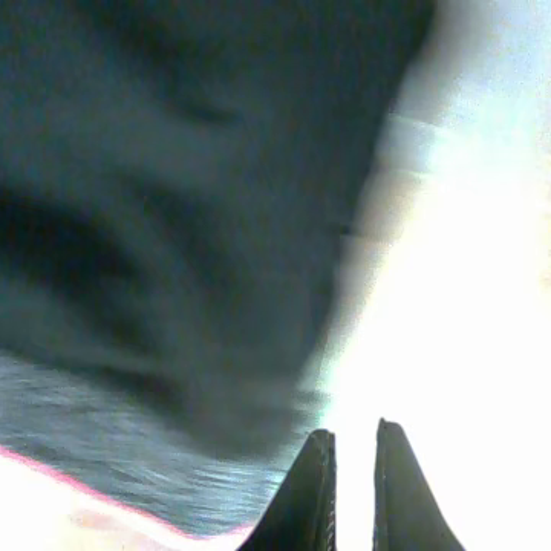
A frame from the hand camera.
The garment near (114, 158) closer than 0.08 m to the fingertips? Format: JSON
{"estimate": false}
